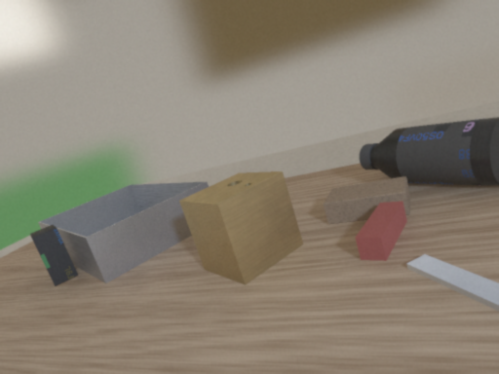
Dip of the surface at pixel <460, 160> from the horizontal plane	85°
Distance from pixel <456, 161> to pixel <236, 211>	19cm
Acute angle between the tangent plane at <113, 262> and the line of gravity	0°
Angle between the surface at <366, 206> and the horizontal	90°
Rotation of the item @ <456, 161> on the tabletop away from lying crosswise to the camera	55°
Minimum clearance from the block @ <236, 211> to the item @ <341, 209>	4cm
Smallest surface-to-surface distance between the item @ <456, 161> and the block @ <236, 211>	12cm
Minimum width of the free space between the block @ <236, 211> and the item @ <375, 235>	6cm
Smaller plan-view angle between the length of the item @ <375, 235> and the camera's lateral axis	55°
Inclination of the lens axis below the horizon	13°
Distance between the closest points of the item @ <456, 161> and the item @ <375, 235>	6cm
